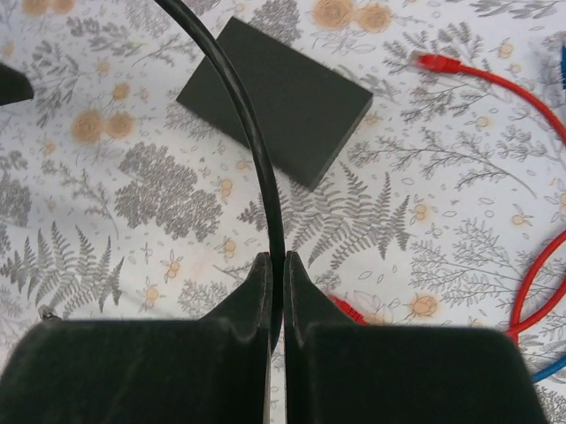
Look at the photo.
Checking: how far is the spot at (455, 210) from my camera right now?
The range from the camera to the spot at (455, 210) is 299 millimeters.

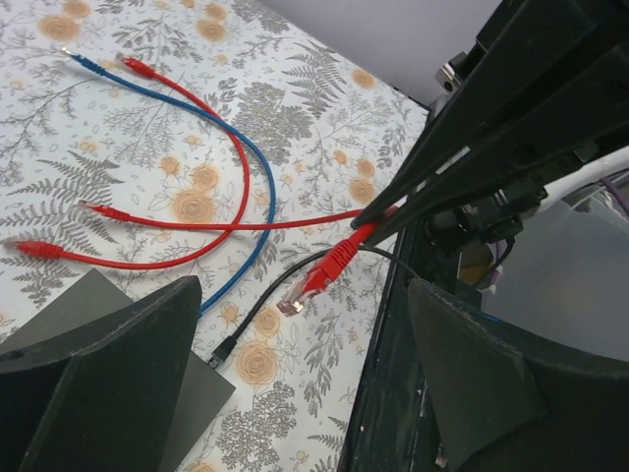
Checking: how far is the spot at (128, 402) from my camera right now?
The range from the camera to the spot at (128, 402) is 90 millimeters.

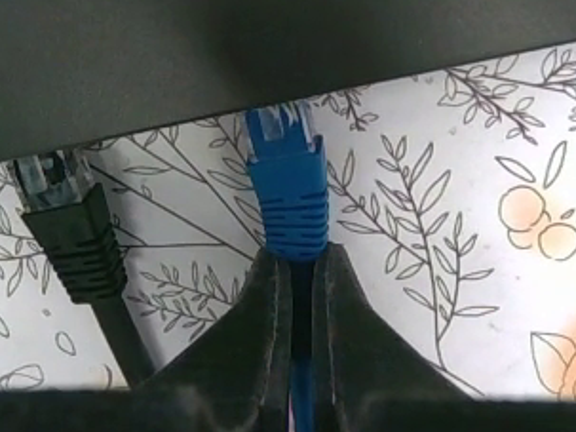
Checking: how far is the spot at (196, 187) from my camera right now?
The range from the camera to the spot at (196, 187) is 149 millimeters.

